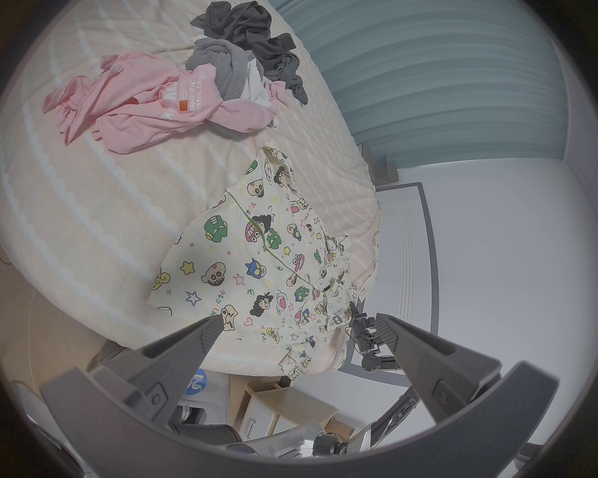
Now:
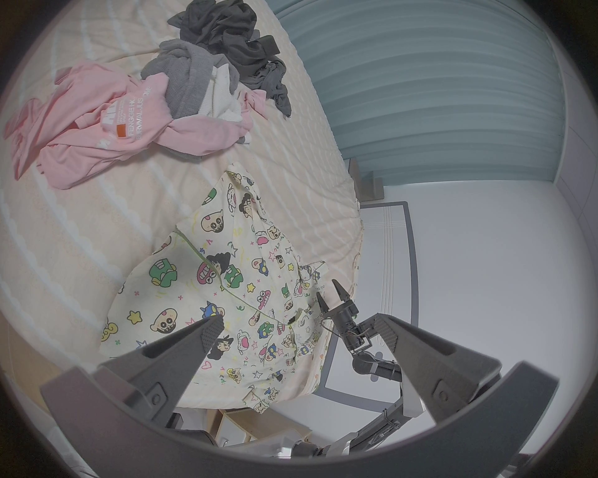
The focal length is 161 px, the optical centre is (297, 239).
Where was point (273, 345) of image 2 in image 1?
[306, 310]
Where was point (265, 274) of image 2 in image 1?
[298, 239]
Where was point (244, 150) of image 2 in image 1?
[273, 132]
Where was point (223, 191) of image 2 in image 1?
[261, 164]
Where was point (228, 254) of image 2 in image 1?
[269, 216]
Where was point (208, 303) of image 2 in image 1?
[253, 260]
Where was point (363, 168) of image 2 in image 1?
[376, 153]
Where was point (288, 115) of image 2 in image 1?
[305, 103]
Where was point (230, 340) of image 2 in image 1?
[270, 297]
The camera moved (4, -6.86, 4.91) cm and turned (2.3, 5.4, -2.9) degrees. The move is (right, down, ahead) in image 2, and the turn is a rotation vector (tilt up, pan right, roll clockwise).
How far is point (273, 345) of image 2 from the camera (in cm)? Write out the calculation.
Match in image 1: (306, 310)
Lens distortion: too large to triangulate
Estimated depth ≈ 40.1 cm
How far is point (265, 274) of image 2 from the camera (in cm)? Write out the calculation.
Match in image 1: (298, 239)
Lens distortion: small
With the camera's turn undone = (298, 239) rotated by (-2.3, -5.4, 2.9) degrees = (283, 245)
Shift in y = 245 - 274 = -29 px
Pixels from centre = 245 - 239 = 6 px
Depth = (focal length × move down - pixels from centre × move ahead) / shift = (161 × (-6.86) - 6 × 4.91) / (-29) = (-1104.46 - 29.46) / (-29) = -1133.92 / (-29) = 39.1 cm
